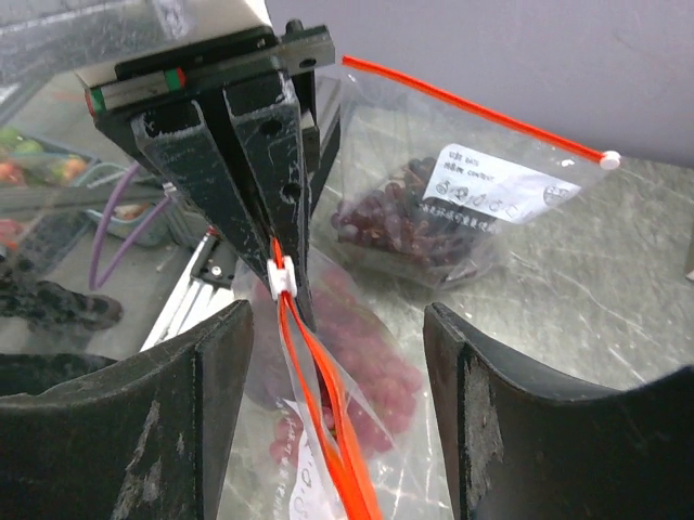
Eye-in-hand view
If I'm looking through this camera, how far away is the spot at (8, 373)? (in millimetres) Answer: ~440 millimetres
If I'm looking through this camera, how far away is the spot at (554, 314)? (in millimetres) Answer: ~478 millimetres
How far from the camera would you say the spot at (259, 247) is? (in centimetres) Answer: ~17.7 centimetres
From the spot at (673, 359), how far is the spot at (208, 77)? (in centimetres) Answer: ~53.1 centimetres
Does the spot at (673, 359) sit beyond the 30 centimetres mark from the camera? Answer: Yes
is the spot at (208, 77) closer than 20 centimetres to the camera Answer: Yes
